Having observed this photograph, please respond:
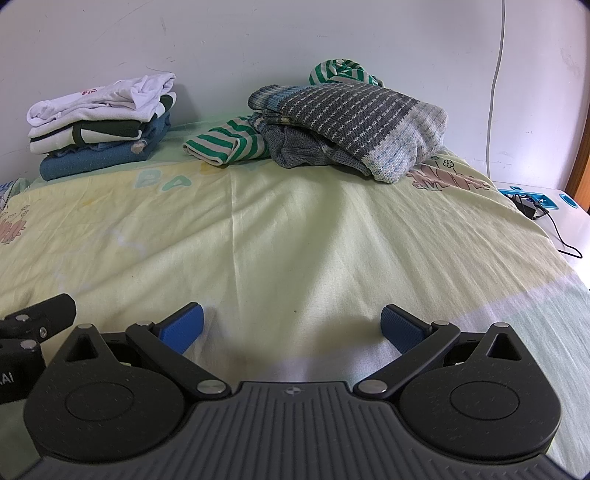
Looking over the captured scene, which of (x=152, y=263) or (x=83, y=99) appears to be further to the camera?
(x=83, y=99)

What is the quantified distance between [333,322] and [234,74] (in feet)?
1.65

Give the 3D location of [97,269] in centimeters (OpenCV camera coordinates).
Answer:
(-15.8, 2.4, 17.8)

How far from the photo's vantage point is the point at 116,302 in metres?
0.15

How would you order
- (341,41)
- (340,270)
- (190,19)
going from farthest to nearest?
(341,41), (190,19), (340,270)

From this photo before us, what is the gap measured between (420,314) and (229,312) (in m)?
0.12

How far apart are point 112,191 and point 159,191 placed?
76mm

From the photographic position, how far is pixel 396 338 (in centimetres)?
11.5

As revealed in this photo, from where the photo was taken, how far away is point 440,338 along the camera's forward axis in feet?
0.25

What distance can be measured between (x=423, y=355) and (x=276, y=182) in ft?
0.80

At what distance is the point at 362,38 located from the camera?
1.442ft

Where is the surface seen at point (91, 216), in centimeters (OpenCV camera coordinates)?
(-22.2, -2.5, 24.0)

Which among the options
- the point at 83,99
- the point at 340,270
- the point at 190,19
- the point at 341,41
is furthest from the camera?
the point at 341,41

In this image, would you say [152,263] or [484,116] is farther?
[484,116]

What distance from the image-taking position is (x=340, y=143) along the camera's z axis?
28.2 centimetres

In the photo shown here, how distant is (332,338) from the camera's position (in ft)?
0.47

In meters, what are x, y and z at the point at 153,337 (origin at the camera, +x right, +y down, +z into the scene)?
(-0.046, 0.032, 0.077)

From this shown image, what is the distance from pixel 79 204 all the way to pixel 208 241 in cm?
21.1

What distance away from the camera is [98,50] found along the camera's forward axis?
0.36 metres

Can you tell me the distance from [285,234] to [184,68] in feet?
1.48

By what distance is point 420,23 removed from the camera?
0.41 m

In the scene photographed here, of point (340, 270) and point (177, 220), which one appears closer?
point (340, 270)

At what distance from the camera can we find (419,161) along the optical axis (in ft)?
1.03
